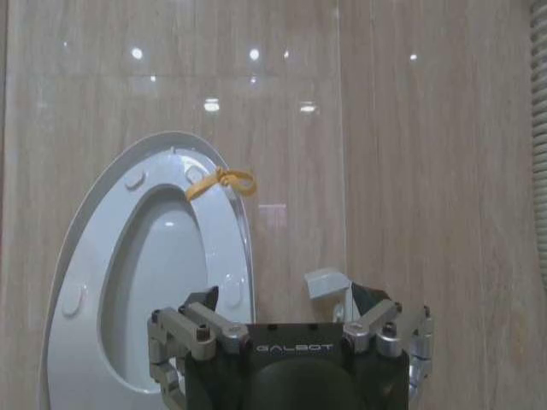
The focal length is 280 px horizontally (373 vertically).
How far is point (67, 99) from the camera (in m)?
0.897
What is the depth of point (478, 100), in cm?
36.9
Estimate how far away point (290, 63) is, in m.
0.962
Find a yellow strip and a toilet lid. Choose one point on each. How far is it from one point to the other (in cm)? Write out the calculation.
Yellow strip: at (242, 183), depth ≈ 62.1 cm
Toilet lid: at (141, 248), depth ≈ 60.5 cm
Offset across the image ≈ 24.7 cm
Depth offset = 62.1 - 60.5 = 1.6 cm
Straight-line distance = √(offset across the image² + depth offset²) = √(24.7² + 1.6²) = 24.8 cm
